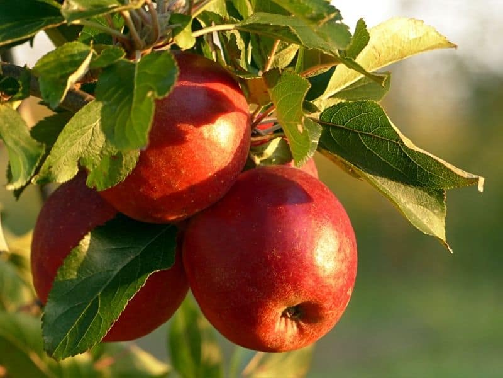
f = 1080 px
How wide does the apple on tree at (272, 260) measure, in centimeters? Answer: The apple on tree at (272, 260): about 7.5 cm.
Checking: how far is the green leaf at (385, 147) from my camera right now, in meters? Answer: I'd estimate 0.446 m.
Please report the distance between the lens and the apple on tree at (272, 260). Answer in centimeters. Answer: Somewhere near 42.7 cm.
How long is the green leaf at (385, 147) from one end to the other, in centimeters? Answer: 7.2 cm.
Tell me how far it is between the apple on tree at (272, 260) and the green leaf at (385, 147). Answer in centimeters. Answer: That's roughly 6.8 cm.
